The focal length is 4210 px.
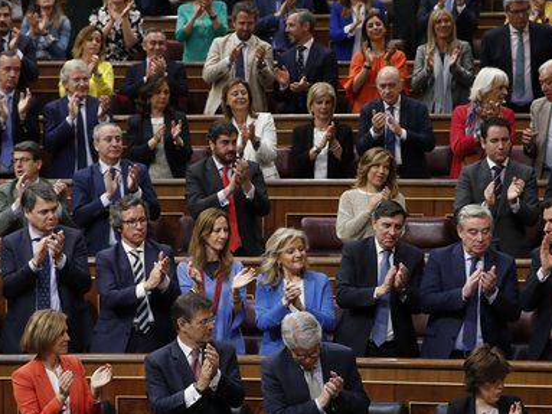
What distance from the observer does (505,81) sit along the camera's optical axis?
19.2 m

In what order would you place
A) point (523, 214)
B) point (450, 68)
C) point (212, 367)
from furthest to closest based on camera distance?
point (450, 68) → point (523, 214) → point (212, 367)

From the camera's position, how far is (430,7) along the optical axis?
22992mm

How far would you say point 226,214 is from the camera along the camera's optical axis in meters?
17.7

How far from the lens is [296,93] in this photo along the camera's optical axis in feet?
70.1

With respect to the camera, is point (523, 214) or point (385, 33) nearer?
point (523, 214)

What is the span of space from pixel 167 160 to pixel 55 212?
3.21 meters

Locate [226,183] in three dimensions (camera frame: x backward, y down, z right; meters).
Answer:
(-18.64, -0.10, -0.22)

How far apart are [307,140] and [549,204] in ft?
11.9

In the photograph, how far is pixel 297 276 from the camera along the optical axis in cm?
1611

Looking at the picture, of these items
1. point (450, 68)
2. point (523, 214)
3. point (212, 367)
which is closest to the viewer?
point (212, 367)

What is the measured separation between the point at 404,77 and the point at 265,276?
5.23 meters

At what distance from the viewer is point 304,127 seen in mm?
19858

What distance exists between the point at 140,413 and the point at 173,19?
879 cm

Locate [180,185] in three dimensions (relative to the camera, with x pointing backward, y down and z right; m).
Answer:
(-19.39, -0.10, -0.44)

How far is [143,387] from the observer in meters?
16.0

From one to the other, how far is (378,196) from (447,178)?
2421mm

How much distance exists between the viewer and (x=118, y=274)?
653 inches

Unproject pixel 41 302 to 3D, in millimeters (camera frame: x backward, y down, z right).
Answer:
(-16711, 378, -933)

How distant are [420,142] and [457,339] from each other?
12.1 ft

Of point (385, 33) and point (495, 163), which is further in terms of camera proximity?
point (385, 33)

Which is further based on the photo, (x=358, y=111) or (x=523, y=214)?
(x=358, y=111)

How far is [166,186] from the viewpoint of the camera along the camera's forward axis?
1944 cm
